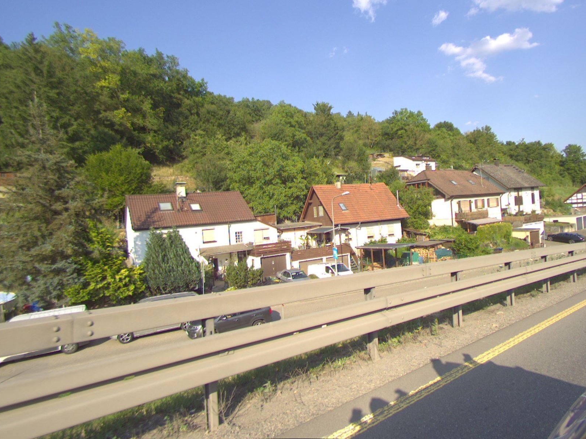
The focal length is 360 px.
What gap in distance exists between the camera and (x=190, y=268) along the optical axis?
2353cm

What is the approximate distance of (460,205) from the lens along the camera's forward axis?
46877mm

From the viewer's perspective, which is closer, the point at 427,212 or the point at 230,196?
the point at 230,196

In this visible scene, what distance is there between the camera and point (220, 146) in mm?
58567

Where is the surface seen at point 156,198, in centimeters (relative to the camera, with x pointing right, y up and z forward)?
(-1261, 183, 3380)

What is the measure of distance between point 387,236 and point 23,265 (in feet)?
112

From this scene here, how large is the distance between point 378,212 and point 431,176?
42.4ft

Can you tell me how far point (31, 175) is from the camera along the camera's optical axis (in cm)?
2166

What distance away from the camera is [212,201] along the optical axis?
35684 mm

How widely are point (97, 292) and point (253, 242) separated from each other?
16.3 metres

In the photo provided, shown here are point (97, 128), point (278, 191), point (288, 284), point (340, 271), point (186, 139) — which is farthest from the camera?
point (186, 139)

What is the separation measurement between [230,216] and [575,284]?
95.1 ft

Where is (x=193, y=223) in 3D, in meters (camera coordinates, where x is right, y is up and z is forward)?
(-8.76, -0.35, 32.41)

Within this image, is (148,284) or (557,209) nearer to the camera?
(148,284)

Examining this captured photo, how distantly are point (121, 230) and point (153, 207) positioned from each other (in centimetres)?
941

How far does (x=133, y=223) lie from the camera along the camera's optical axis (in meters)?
30.5

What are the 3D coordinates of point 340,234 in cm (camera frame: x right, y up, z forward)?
(513, -158, 3901)

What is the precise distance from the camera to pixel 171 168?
204 ft

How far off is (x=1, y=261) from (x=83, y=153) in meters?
27.2

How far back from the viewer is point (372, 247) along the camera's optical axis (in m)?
34.8

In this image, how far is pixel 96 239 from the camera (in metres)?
21.4

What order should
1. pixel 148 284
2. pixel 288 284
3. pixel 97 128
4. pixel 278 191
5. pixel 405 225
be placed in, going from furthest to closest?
pixel 97 128 > pixel 405 225 > pixel 278 191 > pixel 288 284 > pixel 148 284

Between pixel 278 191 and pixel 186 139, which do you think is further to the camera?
pixel 186 139
